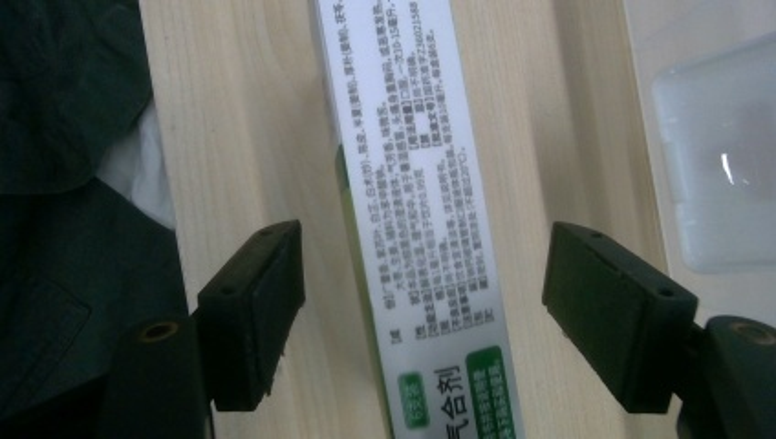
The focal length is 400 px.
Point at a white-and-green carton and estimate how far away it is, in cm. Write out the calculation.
Location: (392, 59)
Endpoints: (355, 229), (483, 207)
Apparent size = √((483 - 355)² + (229 - 207)²) = 130 px
True size ≈ 2.6 cm
Depth = focal length × true size / apparent size = 400 × 2.6 / 130 = 8.0 cm
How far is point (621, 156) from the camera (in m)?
0.187
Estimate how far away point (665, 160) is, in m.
0.132
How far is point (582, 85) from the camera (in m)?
0.184
